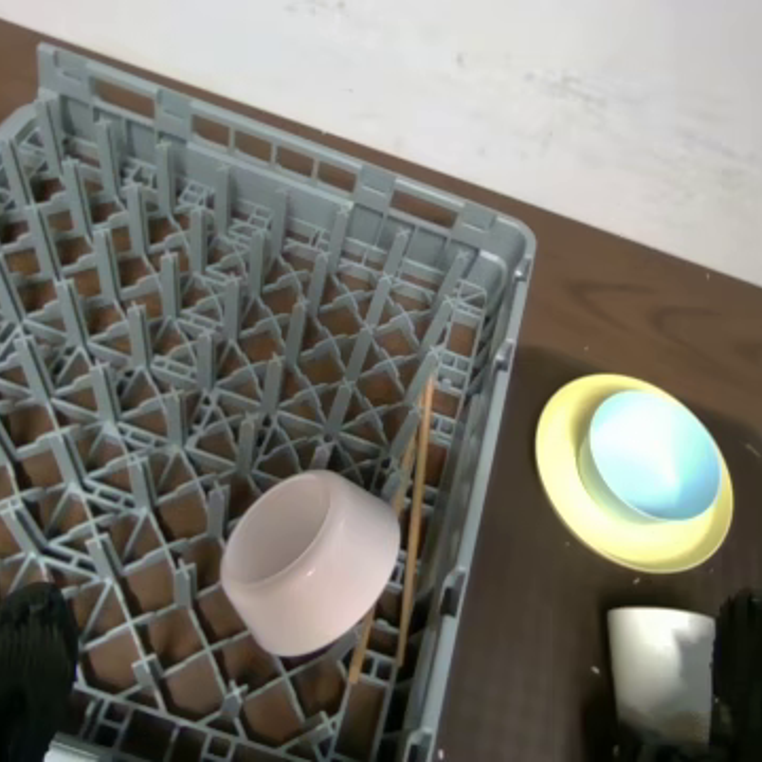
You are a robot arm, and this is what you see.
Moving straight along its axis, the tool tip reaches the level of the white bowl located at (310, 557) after 23.9 centimetres.
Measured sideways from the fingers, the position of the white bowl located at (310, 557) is 4.3 centimetres left.
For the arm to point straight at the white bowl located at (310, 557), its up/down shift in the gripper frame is 19.2 centimetres down.
